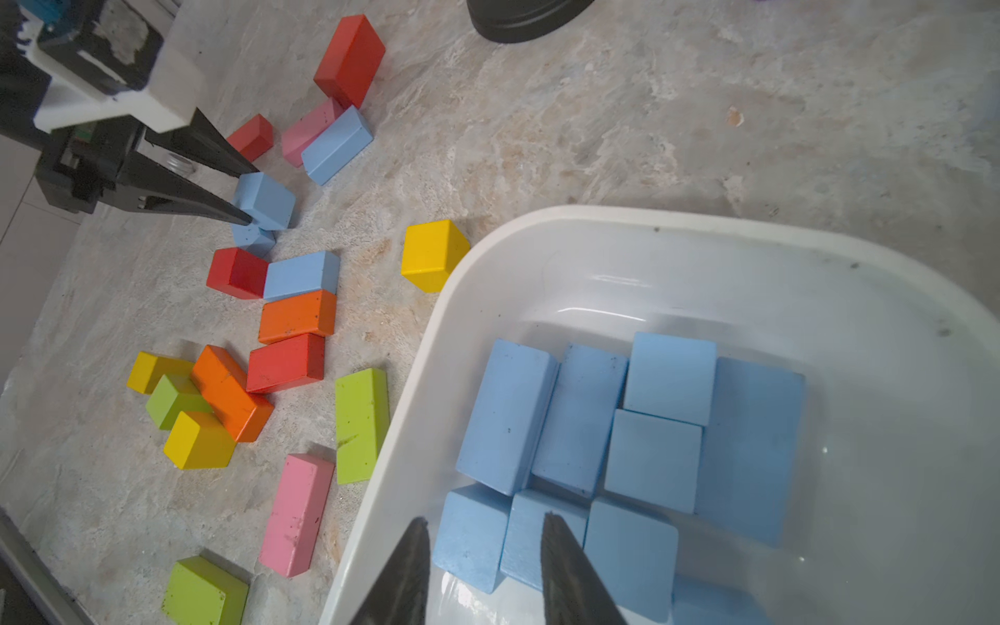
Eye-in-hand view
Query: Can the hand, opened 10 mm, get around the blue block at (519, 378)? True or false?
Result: false
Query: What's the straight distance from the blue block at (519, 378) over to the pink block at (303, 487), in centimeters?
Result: approx. 15.7 cm
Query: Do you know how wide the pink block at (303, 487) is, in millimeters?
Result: approx. 32 mm
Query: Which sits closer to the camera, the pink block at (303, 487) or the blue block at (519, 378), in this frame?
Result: the blue block
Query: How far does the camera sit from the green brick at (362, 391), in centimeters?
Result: approx. 21.9 cm
